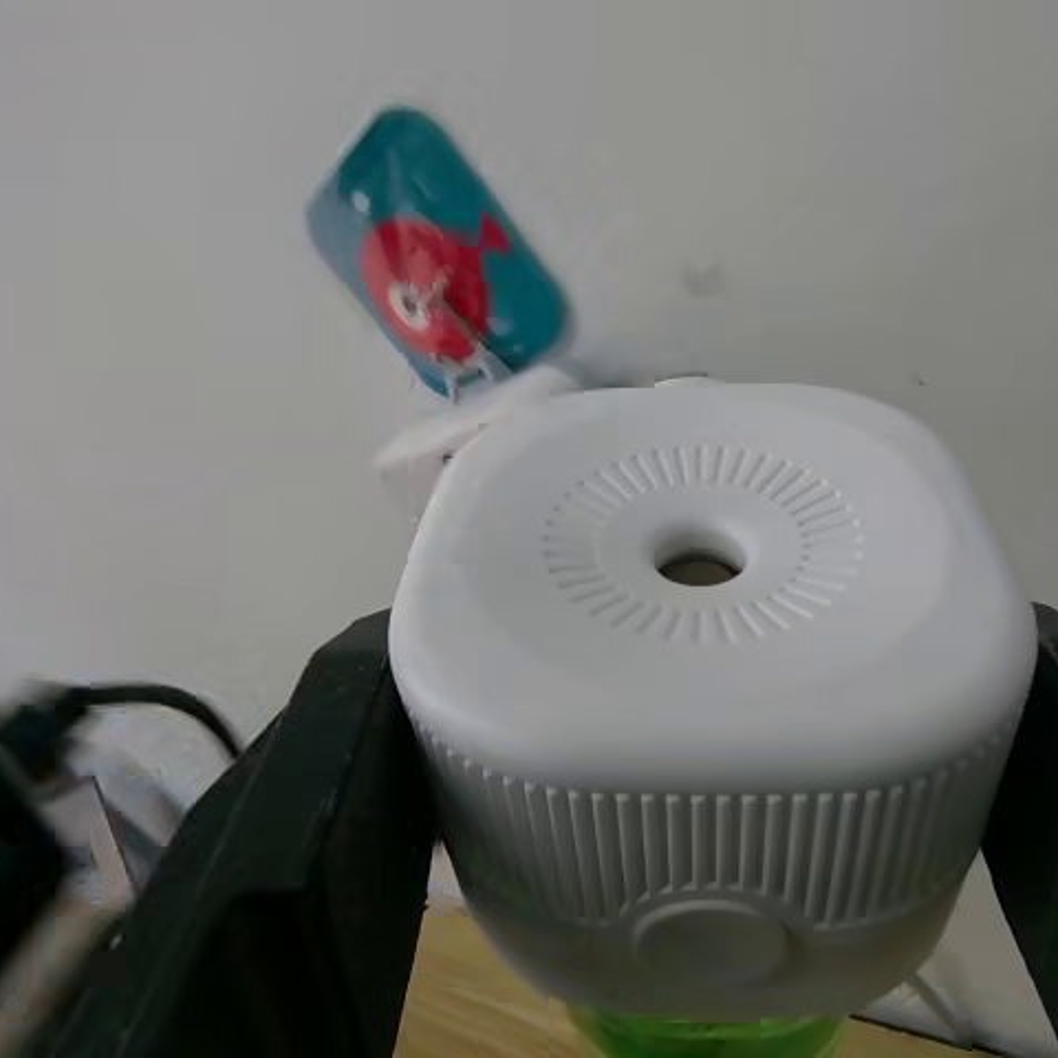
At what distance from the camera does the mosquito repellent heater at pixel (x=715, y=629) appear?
7.2 cm
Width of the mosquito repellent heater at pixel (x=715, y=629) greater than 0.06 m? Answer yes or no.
no
